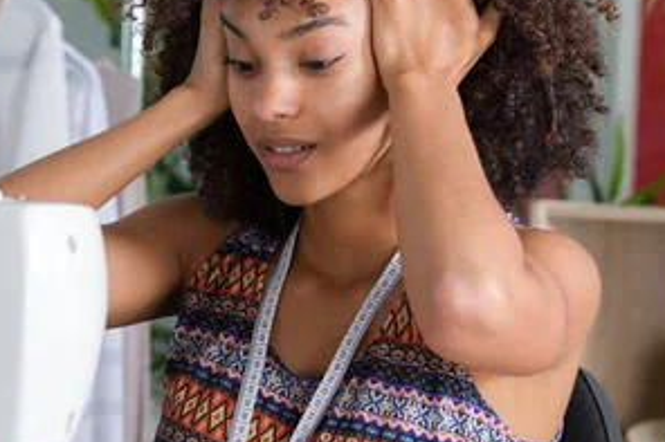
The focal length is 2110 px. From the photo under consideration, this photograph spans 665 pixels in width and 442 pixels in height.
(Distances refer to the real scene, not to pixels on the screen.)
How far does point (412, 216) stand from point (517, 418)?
0.76 feet

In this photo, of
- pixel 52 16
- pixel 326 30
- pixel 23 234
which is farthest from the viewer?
pixel 52 16

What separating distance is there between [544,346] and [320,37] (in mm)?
328

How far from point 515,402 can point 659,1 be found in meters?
2.62

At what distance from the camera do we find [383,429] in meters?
1.84

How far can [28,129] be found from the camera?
295 centimetres

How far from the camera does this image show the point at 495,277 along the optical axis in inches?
68.3

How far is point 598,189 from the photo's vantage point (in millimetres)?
4101

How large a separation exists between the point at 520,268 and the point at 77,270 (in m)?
0.45

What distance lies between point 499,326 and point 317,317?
0.91ft

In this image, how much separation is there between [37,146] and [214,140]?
2.88 ft

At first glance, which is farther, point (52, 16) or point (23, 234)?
point (52, 16)

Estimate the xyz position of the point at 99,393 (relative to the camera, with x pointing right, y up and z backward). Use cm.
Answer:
(-34, -26, -311)

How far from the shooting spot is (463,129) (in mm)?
1832

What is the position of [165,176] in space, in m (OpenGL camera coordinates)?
(-0.33, 0.09, -4.16)

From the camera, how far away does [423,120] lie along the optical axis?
71.6 inches

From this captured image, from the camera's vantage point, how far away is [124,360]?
127 inches

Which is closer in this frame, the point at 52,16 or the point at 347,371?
the point at 347,371

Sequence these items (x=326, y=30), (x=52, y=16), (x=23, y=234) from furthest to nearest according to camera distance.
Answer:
(x=52, y=16)
(x=326, y=30)
(x=23, y=234)

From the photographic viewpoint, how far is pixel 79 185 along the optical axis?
203 centimetres

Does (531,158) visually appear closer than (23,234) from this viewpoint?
No

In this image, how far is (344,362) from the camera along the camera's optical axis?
1.89 metres

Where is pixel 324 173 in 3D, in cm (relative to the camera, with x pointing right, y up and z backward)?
(-1, 4, -188)
